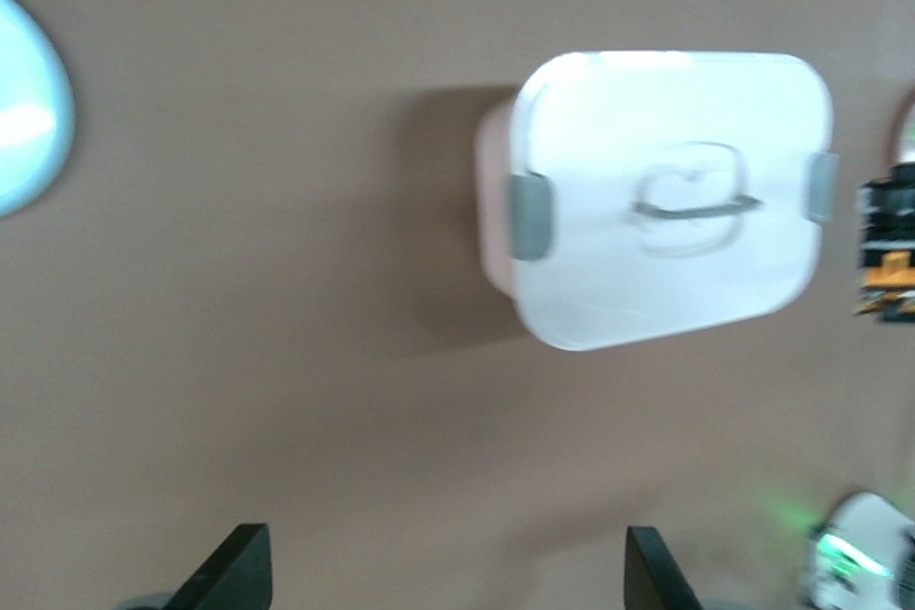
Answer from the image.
(1) Please state the horizontal and vertical adjustment that aligns the gripper's axis with the box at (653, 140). No need to be exact.
Solution: 6 inches right, then 8 inches up
(2) what's the forward distance to the box from the fingertips along the tool axis
No need to be exact.
Solution: around 14 inches
